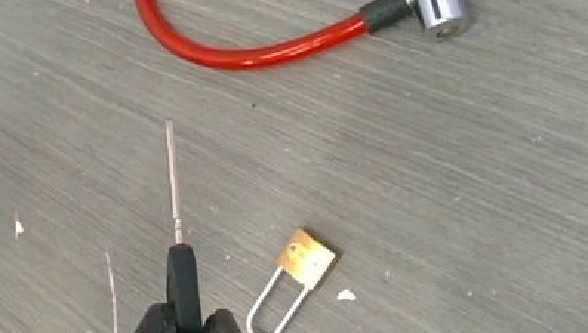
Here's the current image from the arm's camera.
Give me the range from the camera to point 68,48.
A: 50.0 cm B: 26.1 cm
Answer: A
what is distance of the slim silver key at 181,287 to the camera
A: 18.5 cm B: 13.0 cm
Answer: B
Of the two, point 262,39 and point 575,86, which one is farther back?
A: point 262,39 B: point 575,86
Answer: A
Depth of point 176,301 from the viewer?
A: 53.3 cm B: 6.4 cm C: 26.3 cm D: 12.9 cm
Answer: D
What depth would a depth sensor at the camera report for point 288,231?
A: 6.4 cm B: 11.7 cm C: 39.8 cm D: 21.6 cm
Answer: C
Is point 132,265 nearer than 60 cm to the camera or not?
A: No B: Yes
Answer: B
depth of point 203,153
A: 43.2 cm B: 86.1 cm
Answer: A
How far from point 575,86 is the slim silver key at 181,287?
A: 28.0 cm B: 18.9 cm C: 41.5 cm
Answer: A
